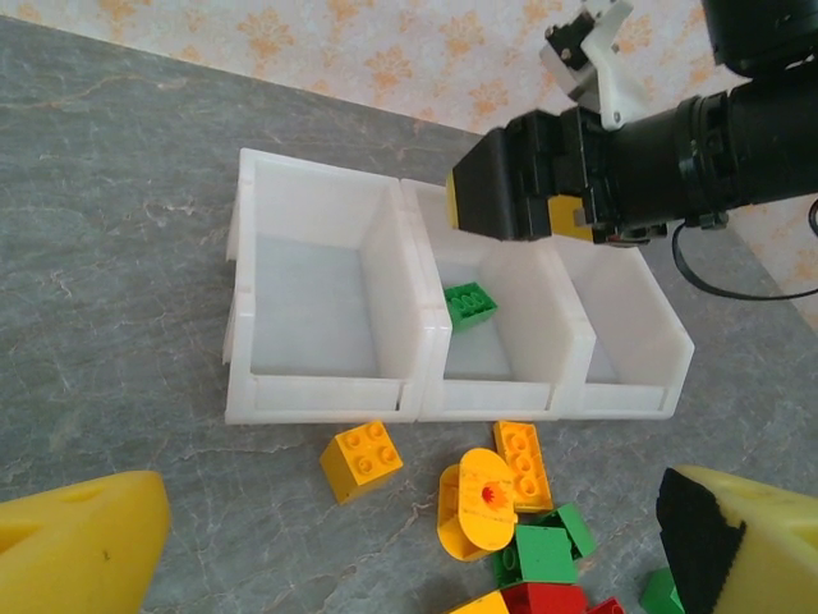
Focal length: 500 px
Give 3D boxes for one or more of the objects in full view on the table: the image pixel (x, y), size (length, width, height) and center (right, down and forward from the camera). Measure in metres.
white plastic bin: [332, 320], [0.174, 0.126, 0.079], [-0.060, -0.007, 0.346] m

